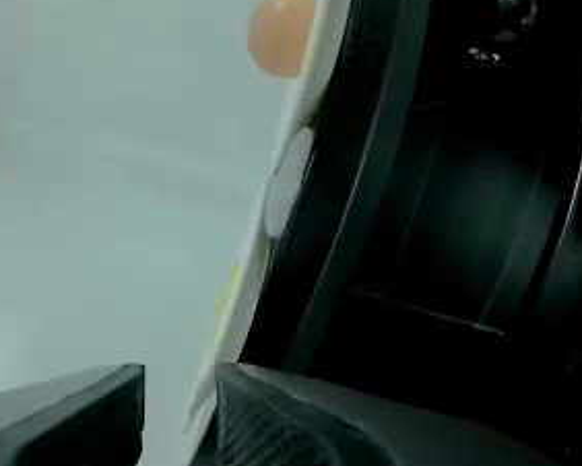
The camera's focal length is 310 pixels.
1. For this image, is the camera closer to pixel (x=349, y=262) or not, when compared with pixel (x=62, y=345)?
Yep.
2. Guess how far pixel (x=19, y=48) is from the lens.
Approx. 580mm.
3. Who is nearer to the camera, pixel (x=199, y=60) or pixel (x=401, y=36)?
Pixel (x=401, y=36).
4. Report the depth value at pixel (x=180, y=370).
Approx. 566mm.
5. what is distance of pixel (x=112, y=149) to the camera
Approx. 801mm.
